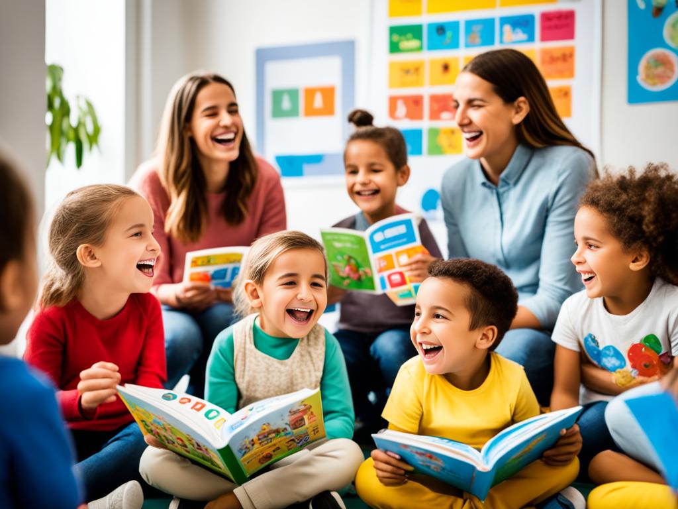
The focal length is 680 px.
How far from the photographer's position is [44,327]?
146 cm

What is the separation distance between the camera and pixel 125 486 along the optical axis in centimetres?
128

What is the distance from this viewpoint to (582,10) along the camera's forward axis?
265cm

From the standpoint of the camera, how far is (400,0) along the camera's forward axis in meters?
2.90

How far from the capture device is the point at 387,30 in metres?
2.92

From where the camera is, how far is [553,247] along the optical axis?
6.09 feet

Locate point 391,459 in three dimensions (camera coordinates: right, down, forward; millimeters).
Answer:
(97, 378, 1257)

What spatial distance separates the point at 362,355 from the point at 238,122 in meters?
0.83

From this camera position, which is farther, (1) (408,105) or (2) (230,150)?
(1) (408,105)

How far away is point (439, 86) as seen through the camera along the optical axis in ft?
9.42

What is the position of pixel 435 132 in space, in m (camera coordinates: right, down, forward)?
(0.41, -0.52, 2.88)

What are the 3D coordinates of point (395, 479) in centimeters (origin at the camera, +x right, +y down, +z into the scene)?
(11, 42, 127)

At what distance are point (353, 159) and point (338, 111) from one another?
926mm

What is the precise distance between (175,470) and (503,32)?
2.18 meters

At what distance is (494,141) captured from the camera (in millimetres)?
1947

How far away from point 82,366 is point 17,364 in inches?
30.0

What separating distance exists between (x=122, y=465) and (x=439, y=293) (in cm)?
75

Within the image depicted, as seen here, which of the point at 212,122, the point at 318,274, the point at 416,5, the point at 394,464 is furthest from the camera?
the point at 416,5

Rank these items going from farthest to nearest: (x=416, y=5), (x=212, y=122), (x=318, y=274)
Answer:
(x=416, y=5) > (x=212, y=122) > (x=318, y=274)

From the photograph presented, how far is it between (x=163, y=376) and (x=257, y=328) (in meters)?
0.25

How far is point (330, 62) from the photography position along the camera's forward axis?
300 centimetres

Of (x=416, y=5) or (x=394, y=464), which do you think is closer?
(x=394, y=464)

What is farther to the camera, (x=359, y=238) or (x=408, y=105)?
(x=408, y=105)
